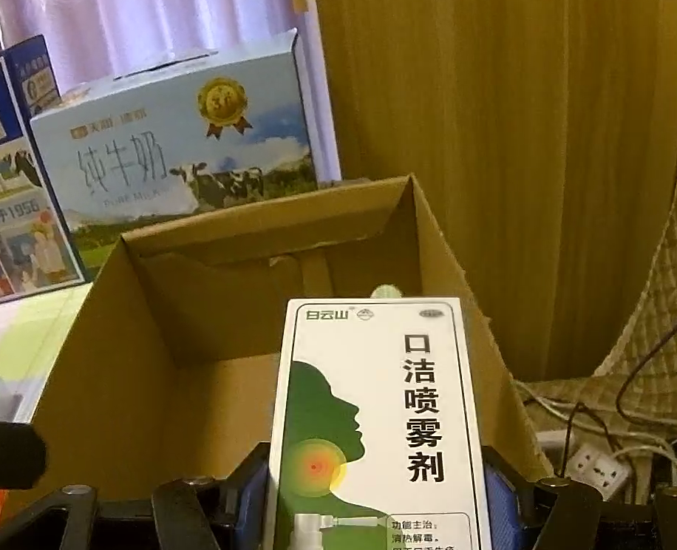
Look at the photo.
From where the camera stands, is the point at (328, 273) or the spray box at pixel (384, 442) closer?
The spray box at pixel (384, 442).
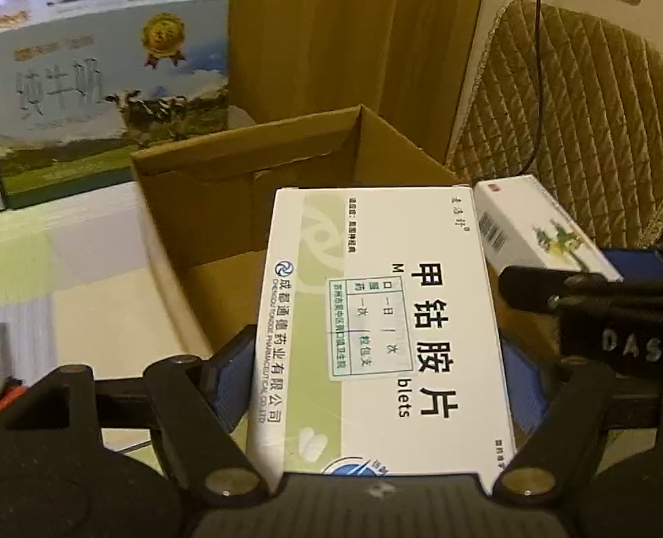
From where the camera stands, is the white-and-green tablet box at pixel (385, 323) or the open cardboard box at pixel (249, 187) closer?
The white-and-green tablet box.
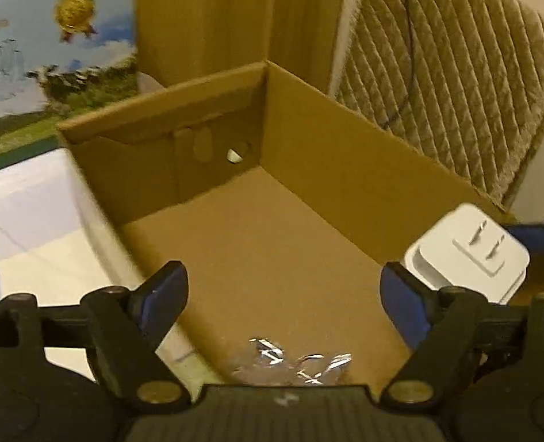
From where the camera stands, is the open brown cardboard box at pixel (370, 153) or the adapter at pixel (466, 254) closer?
The adapter.
